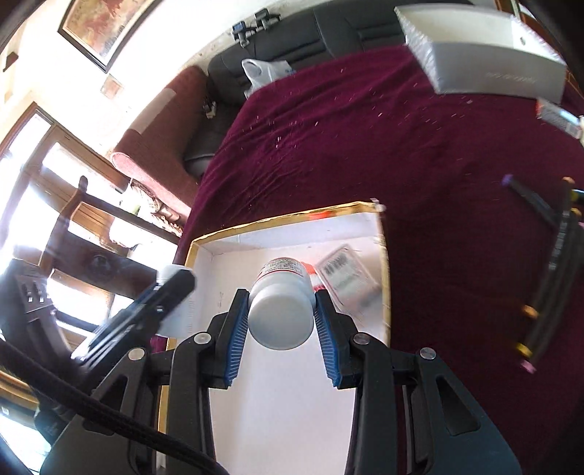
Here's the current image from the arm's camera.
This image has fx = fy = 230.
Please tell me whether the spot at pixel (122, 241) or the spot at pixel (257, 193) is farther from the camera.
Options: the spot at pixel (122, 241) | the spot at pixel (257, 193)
the spot at pixel (122, 241)

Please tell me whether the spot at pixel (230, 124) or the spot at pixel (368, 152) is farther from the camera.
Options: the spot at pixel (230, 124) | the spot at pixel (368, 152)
the spot at pixel (230, 124)

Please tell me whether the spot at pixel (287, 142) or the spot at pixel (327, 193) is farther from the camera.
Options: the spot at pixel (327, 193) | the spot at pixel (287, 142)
the spot at pixel (287, 142)

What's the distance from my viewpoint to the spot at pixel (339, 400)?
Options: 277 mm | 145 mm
145 mm

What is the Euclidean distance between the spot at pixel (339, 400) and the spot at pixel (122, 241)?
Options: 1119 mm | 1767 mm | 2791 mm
2791 mm

